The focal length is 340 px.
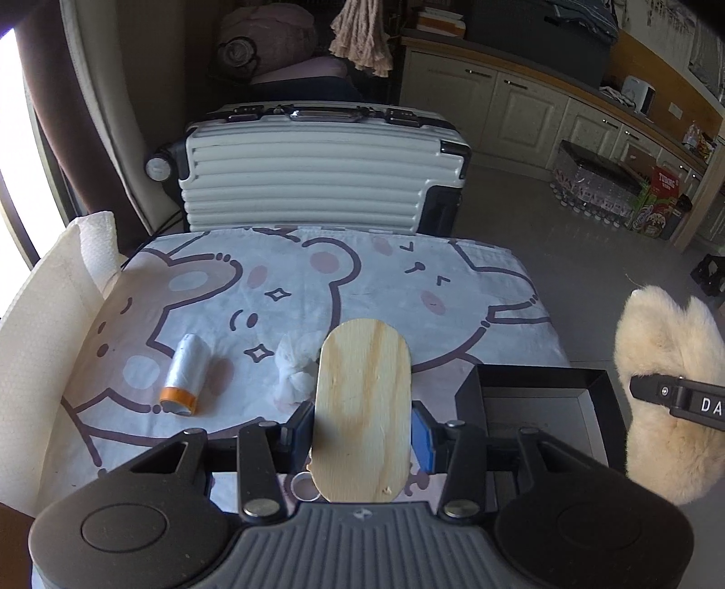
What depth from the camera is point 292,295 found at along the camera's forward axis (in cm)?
46.8

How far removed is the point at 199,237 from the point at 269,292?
198mm

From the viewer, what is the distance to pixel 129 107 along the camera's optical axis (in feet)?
1.106

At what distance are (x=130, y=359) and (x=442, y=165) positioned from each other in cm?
54.7

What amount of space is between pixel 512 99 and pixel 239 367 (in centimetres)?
138.9

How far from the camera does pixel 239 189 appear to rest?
49.6cm

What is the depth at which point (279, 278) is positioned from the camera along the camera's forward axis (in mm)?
489

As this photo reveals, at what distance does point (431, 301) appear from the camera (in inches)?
19.09

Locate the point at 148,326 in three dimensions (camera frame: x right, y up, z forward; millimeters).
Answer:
(-305, 6, 418)

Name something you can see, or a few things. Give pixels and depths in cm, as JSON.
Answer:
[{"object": "white suitcase", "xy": [317, 168], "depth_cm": 48.2}, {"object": "crumpled white tissue", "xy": [295, 367], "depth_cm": 36.1}, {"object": "open black box", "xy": [535, 399], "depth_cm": 38.8}, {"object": "bear-print cloth", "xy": [408, 281], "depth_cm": 50.8}, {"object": "wooden board", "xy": [363, 408], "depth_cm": 14.3}]

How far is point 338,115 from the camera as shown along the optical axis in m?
0.463

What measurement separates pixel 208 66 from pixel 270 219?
413mm

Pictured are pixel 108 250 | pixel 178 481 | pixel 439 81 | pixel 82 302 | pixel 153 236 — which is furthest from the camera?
pixel 439 81

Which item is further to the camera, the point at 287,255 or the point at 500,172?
the point at 500,172

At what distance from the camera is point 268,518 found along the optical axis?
5.7 centimetres

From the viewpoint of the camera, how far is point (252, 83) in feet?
1.805

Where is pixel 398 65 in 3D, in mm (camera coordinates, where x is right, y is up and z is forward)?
(138, 978, 955)

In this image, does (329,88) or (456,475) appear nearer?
(456,475)
